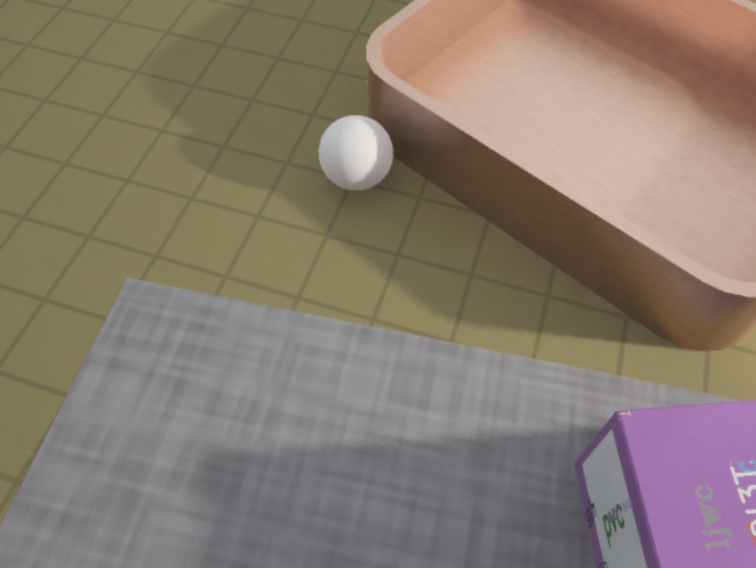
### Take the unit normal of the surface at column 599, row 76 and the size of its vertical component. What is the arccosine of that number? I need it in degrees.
0°

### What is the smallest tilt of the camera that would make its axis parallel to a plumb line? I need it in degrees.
30°

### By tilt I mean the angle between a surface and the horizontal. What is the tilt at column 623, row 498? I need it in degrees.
90°

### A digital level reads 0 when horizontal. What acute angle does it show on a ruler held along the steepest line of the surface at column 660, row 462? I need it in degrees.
0°

